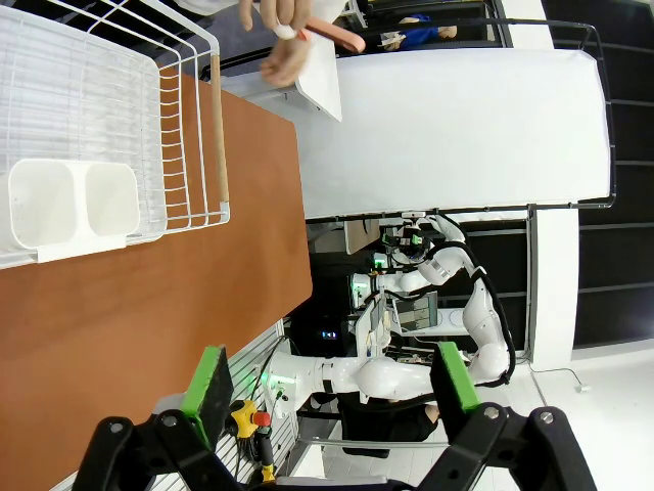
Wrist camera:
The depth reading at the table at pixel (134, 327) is 49.7 cm.
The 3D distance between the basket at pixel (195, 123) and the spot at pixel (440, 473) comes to 72.7 cm.
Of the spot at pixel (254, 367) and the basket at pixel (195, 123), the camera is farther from the spot at pixel (254, 367).
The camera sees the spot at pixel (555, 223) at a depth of 359.2 cm.
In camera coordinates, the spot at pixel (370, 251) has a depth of 261.5 cm.
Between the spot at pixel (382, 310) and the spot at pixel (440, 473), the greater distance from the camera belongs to the spot at pixel (382, 310).
